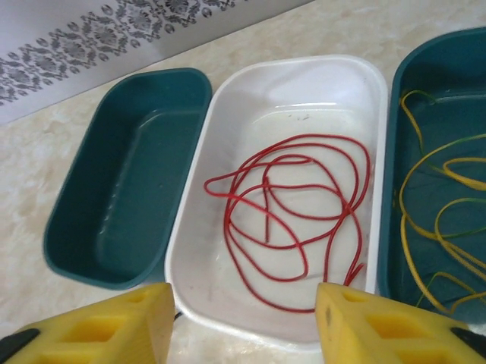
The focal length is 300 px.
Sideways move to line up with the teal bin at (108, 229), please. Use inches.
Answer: Left by 6.6 inches
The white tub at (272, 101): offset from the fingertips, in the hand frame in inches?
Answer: Right by 1.3 inches, up by 0.4 inches, forward by 10.7 inches
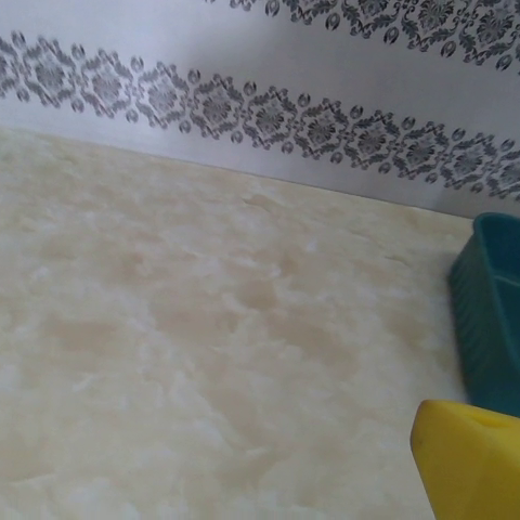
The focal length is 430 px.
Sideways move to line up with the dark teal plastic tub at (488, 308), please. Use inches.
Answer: Right by 8.5 inches
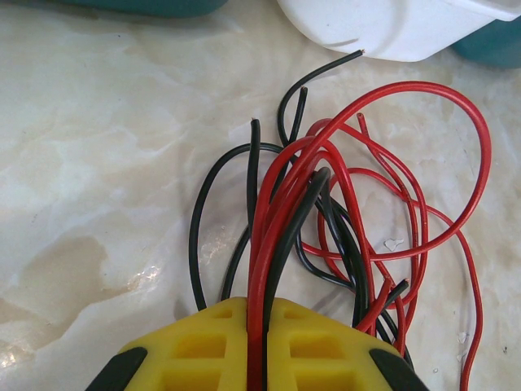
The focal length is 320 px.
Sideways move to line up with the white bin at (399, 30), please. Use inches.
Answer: Right by 3.0 inches
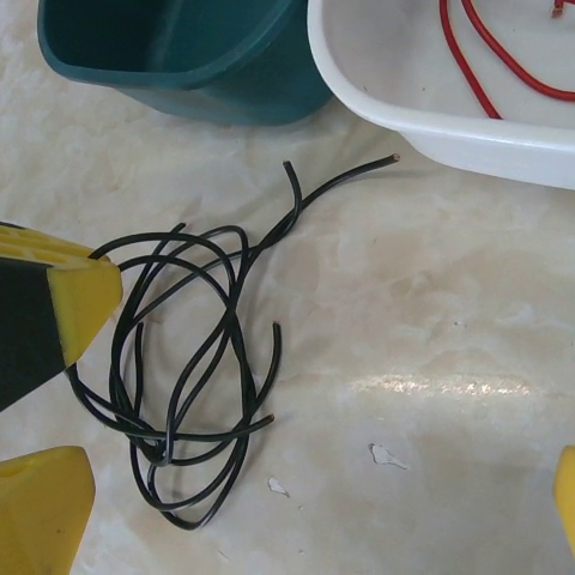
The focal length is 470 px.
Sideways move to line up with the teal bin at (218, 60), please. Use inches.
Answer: Left by 1.4 inches
